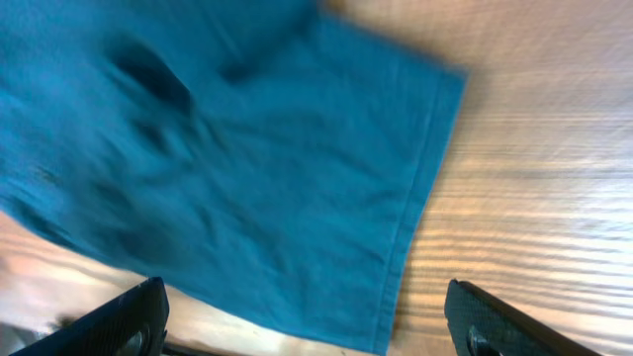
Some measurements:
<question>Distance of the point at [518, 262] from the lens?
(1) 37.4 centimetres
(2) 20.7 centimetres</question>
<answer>2</answer>
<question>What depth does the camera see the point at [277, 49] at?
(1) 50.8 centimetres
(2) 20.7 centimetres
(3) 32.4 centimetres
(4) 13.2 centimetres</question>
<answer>2</answer>
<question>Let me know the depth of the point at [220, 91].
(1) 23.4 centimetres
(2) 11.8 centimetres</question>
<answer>1</answer>
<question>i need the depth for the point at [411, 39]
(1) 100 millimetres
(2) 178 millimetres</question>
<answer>2</answer>
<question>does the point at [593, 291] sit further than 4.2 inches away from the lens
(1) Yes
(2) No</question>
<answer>1</answer>
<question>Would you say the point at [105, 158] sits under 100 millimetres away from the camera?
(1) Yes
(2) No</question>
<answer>2</answer>
